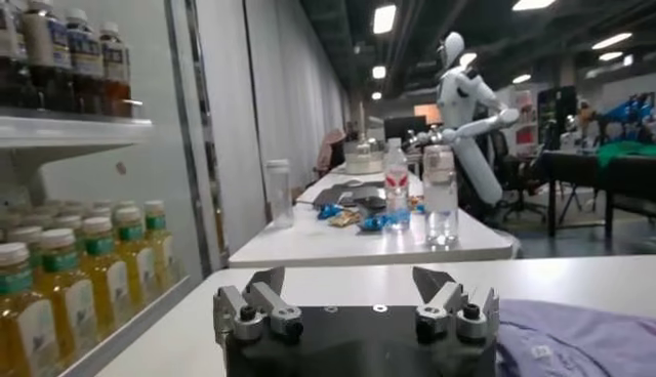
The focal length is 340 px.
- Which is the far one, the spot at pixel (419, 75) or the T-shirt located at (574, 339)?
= spot at pixel (419, 75)
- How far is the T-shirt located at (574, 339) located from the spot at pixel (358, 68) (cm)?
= 747
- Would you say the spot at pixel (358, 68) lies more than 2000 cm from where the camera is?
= No.
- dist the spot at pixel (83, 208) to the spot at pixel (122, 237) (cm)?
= 10
